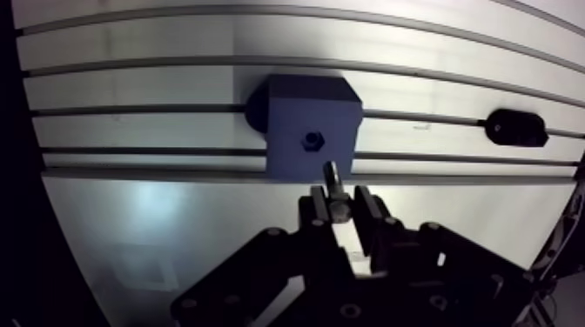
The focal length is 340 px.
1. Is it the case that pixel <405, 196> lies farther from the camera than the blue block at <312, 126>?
yes
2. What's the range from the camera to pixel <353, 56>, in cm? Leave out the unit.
30.5
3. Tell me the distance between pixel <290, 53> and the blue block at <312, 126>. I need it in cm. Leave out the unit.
8.4
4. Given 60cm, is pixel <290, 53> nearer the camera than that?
yes
